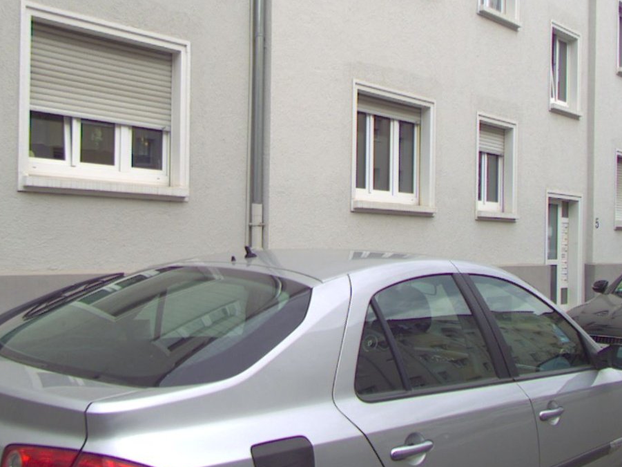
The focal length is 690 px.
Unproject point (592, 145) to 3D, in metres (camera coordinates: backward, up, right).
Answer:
(-14.24, 1.65, 5.45)

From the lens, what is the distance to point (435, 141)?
1006 centimetres

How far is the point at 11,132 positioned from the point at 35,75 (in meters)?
0.62

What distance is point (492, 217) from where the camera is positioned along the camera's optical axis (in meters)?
11.2

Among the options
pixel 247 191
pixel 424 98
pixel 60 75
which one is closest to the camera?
pixel 60 75

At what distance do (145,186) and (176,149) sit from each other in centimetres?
68

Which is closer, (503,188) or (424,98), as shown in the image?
(424,98)

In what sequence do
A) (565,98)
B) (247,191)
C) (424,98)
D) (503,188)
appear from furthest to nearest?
(565,98) → (503,188) → (424,98) → (247,191)

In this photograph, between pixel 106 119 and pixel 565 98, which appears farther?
pixel 565 98

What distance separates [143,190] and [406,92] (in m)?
4.35

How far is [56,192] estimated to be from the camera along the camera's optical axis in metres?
5.99

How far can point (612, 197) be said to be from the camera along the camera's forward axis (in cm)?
1477

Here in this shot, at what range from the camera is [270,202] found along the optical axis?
25.3 feet

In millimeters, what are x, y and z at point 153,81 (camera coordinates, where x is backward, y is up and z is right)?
(-6952, 1514, -1632)

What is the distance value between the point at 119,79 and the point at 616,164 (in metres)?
11.4

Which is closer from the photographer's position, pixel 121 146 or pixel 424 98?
pixel 121 146

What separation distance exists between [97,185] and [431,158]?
5359 millimetres

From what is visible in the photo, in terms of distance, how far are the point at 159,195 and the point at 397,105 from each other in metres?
4.15

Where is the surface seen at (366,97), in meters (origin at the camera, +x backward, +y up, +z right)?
(-9.20, 1.73, 0.71)

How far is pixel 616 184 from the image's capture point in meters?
14.9

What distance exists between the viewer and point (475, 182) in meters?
10.9

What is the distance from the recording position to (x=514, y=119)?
1176 centimetres

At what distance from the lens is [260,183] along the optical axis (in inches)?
300
